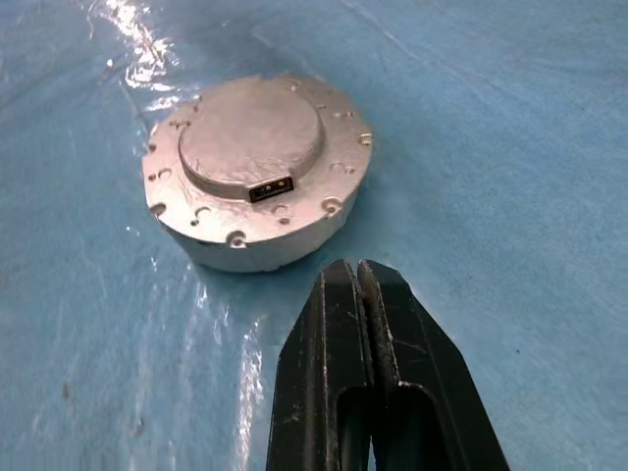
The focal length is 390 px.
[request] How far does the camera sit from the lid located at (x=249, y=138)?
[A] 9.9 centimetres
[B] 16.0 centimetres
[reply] [B] 16.0 centimetres
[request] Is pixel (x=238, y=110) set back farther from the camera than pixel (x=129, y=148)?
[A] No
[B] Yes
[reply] [A] No
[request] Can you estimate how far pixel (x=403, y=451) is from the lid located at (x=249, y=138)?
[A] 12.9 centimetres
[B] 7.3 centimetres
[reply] [A] 12.9 centimetres
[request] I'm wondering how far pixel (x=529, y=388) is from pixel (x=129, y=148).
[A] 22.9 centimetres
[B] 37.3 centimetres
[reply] [A] 22.9 centimetres
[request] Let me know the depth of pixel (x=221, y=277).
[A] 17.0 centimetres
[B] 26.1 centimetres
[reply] [A] 17.0 centimetres
